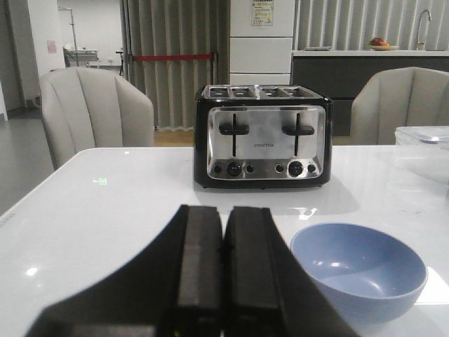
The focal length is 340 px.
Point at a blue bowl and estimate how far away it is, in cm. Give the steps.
Location: (370, 275)
Edge pixels: (325, 223), (403, 313)
Apparent span = √((403 − 325)² + (313 − 223)²) = 119 px
True span ≈ 13.1 cm
Distance from the camera = focal length × true span / apparent span = 340 × 13.1 / 119 = 37.4 cm
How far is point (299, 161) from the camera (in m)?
0.65
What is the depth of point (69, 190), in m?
0.66
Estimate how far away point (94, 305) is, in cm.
6.4
